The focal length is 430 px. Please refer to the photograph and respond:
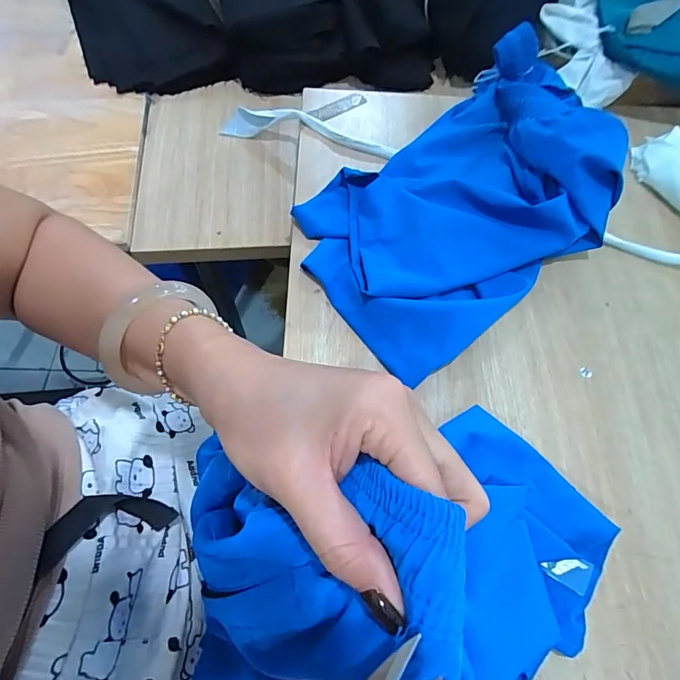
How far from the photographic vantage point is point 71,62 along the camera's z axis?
2.073ft

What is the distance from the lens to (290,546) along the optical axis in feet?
0.556

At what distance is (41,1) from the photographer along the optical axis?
2.346ft

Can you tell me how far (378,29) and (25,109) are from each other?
507 mm

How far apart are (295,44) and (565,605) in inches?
28.36

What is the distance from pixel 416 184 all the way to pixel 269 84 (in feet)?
1.059

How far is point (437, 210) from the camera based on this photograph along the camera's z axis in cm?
46.2

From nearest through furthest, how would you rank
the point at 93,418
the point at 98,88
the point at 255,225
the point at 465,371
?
the point at 93,418 → the point at 465,371 → the point at 255,225 → the point at 98,88

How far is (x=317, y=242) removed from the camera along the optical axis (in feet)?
1.551

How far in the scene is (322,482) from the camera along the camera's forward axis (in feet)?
0.503

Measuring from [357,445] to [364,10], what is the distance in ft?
2.150

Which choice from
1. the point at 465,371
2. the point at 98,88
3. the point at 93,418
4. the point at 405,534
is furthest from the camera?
the point at 98,88

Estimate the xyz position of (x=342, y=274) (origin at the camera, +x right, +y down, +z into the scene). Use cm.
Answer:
(0.3, -6.9, 45.0)

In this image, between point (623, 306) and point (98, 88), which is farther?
point (98, 88)

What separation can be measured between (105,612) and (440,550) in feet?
0.881

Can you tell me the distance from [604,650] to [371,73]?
726 mm

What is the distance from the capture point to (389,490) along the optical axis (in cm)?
15.0

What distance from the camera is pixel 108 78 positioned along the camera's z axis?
62.6 centimetres

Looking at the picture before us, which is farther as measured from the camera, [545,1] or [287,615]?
[545,1]

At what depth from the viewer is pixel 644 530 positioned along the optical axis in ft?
1.183

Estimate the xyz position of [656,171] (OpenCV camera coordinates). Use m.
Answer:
(0.375, -0.200, 0.506)

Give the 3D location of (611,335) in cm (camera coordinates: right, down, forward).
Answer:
(28.2, -0.4, 44.3)
